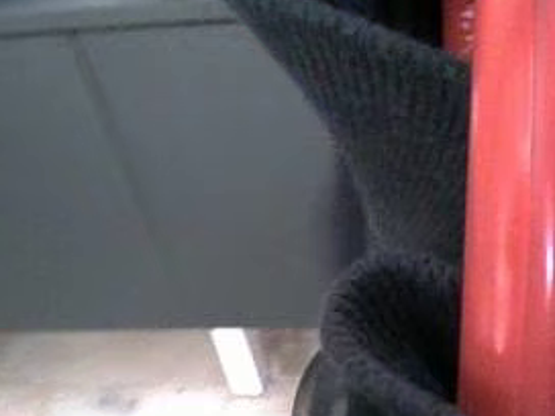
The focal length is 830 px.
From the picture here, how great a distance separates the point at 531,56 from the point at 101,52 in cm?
55.9

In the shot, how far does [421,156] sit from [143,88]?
55.0 centimetres

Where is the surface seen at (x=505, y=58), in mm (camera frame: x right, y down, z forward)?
(18, -12, 64)

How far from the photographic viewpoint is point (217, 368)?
102.6 centimetres

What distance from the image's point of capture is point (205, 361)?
3.411 feet

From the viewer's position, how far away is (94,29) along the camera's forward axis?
589mm

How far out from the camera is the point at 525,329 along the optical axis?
0.060 m

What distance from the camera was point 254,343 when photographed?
0.917 metres

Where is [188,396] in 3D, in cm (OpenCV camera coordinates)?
(-10.6, 22.9, 100.1)

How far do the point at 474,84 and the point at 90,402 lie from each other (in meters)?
1.015

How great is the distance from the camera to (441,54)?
0.234ft

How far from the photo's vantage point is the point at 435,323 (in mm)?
69

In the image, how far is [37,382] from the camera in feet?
3.493

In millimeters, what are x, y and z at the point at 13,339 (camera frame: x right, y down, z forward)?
(-344, 176, 1133)

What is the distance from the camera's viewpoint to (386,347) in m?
0.068
